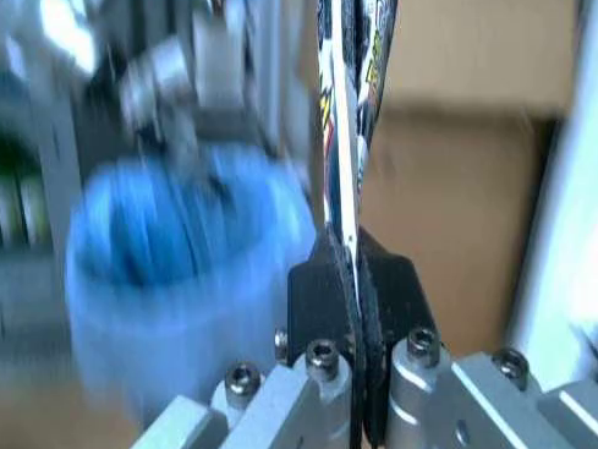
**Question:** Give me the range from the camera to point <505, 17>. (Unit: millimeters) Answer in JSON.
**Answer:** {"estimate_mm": 598}

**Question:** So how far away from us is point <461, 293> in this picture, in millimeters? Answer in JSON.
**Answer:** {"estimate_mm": 698}

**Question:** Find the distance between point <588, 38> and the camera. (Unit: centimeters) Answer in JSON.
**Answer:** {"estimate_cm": 58.0}

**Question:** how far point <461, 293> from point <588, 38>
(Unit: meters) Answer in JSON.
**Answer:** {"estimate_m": 0.346}

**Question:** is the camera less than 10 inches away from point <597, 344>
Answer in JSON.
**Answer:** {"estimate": false}

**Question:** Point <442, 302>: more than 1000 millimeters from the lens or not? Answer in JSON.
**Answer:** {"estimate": false}

